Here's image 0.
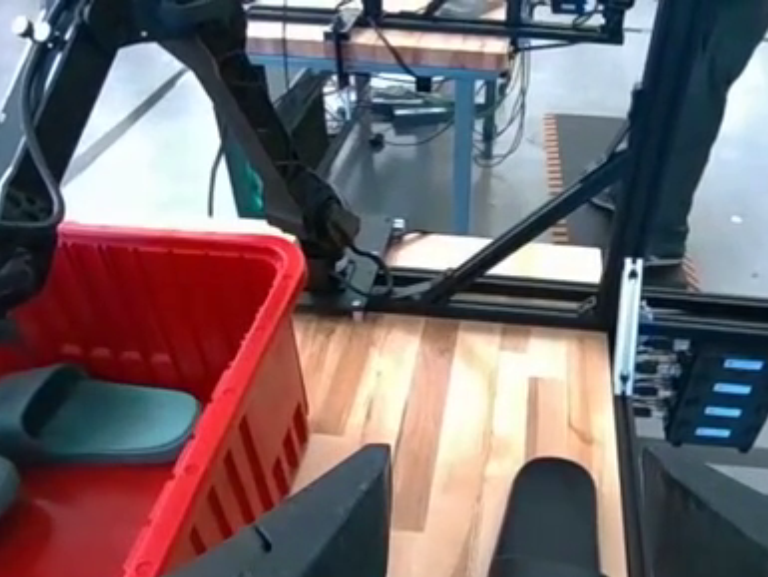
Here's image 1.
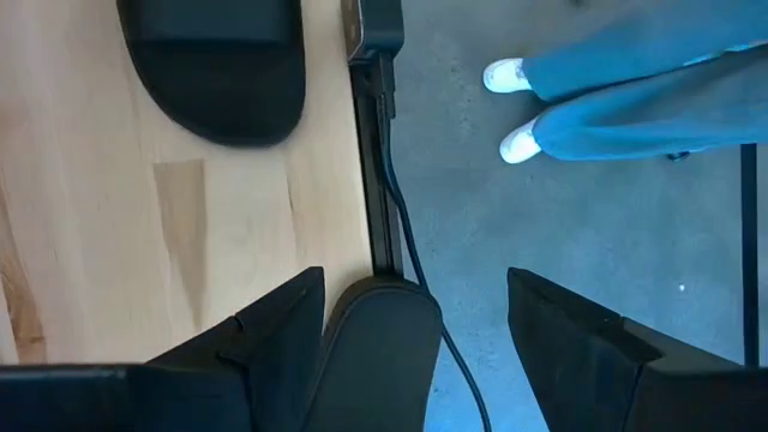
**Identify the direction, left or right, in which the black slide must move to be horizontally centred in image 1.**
Right

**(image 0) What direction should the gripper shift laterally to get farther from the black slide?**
Left

